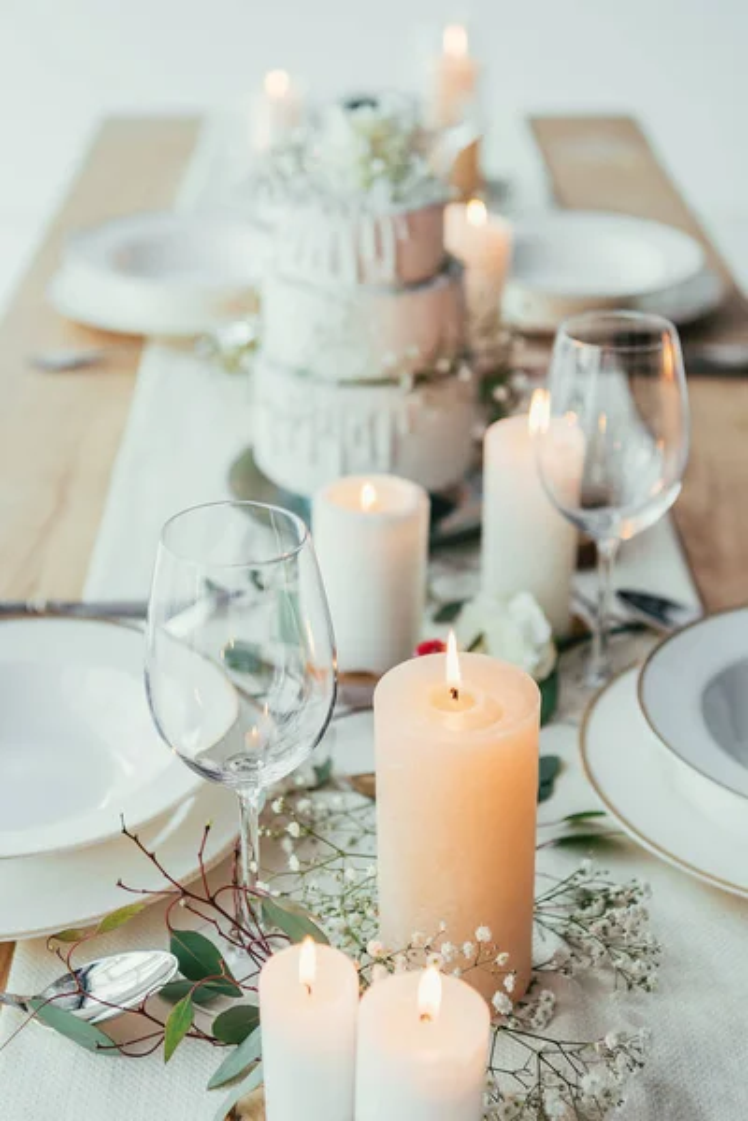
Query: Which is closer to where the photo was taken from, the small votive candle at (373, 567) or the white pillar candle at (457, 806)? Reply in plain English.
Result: The white pillar candle is the nearer one.
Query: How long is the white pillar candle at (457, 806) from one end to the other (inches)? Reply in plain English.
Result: That's around 6.5 in.
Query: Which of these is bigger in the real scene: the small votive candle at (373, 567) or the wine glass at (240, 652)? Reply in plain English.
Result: Larger one: the wine glass.
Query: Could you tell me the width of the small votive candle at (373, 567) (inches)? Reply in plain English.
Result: Approximately 2.4 in.
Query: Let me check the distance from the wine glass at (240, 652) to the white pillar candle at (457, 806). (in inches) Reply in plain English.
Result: My estimate is 4.9 in.
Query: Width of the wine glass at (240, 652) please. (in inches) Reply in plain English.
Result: 3.5 in, roughly.
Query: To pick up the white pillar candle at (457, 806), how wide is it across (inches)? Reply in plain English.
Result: 2.9 in or so.
